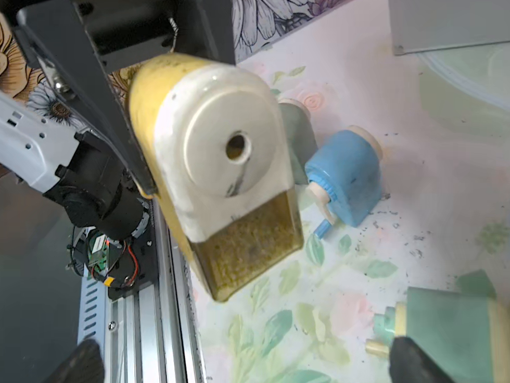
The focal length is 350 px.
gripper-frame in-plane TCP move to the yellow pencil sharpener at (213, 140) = 1.1 centimetres left; 4.0 centimetres up.
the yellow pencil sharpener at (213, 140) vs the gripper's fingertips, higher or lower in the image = Higher.
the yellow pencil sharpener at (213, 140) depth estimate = 11.5 centimetres.
